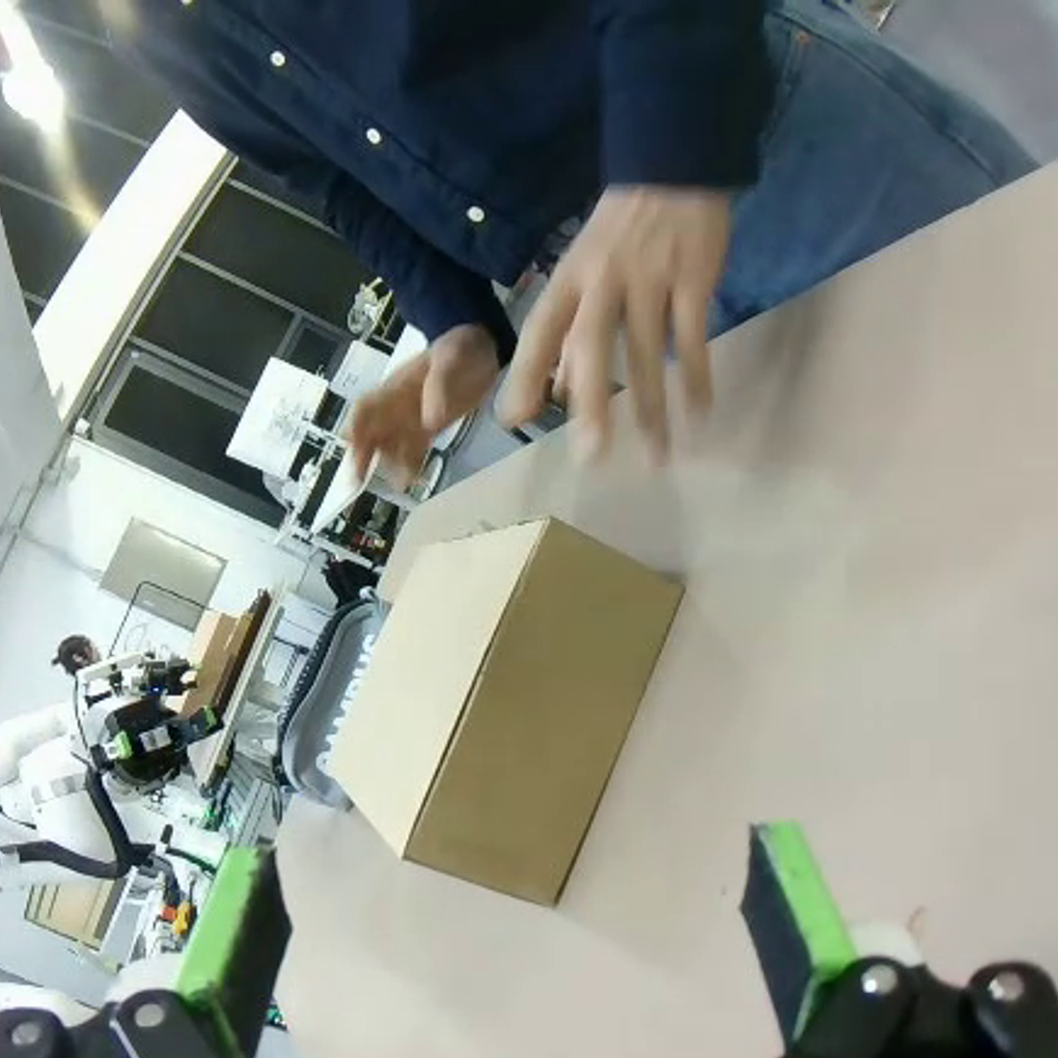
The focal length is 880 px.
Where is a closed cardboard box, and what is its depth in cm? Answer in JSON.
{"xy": [509, 701], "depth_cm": 44.5}
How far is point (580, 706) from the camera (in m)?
0.45
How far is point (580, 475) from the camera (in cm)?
66.5
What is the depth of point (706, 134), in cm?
37.3
